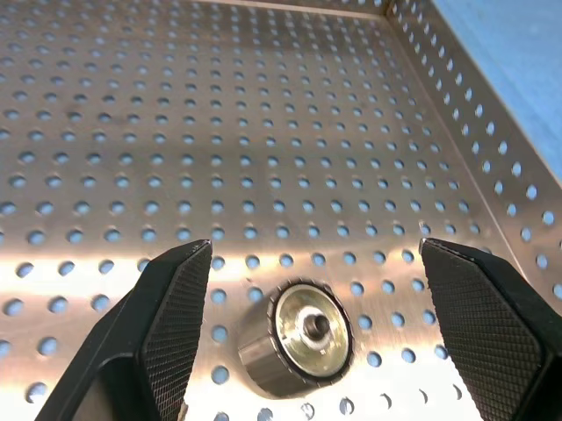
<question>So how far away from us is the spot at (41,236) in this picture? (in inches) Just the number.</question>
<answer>7.5</answer>
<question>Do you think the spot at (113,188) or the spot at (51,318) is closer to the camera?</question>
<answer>spot at (51,318)</answer>
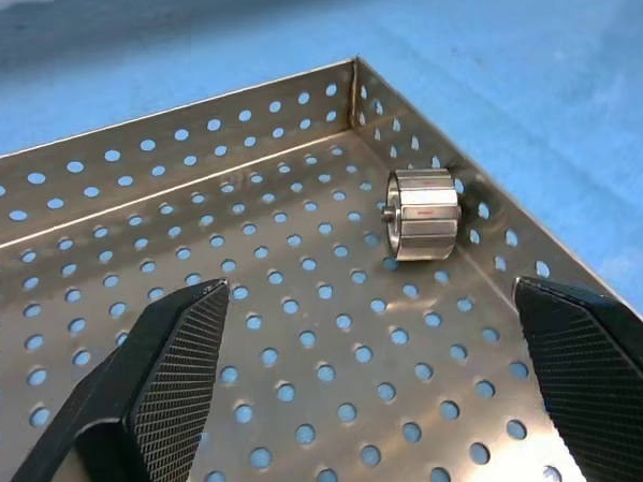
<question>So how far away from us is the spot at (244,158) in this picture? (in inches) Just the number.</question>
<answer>8.9</answer>
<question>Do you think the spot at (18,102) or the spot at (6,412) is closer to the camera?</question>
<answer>spot at (6,412)</answer>
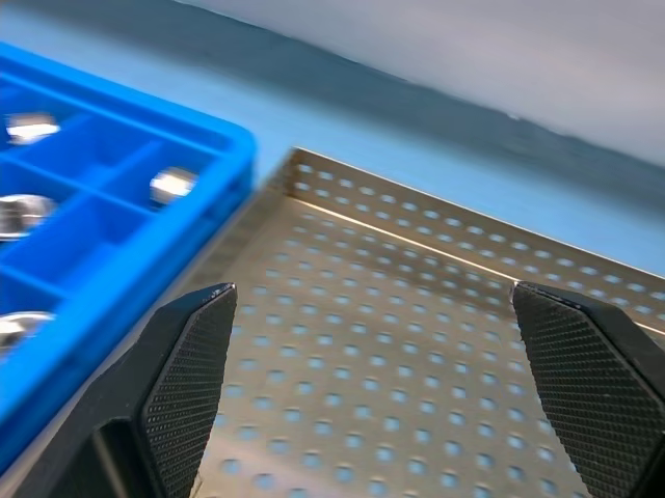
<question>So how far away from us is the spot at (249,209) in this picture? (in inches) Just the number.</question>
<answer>10.1</answer>
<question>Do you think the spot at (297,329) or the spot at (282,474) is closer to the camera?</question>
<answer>spot at (282,474)</answer>
